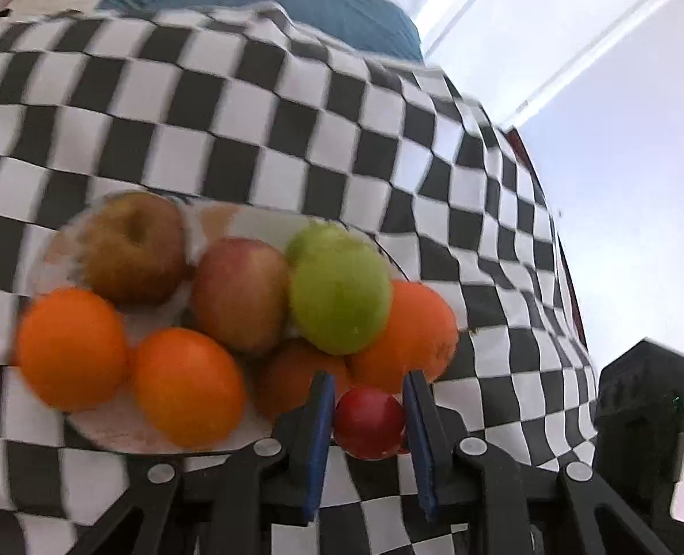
The small red fruit seen at [368, 423] and the white plate seen at [98, 428]: how much farther off is the second one?
~32 mm
The surface at [188, 136] and the surface at [542, 95]: how much farther off is the second one?
~1530 mm
The surface at [225, 247] and the surface at [567, 454]: how much farther off is the second one?
~78 mm
The brown apple seen at [133, 247] and the surface at [203, 70]: how much farther off is the second one?
~55 mm
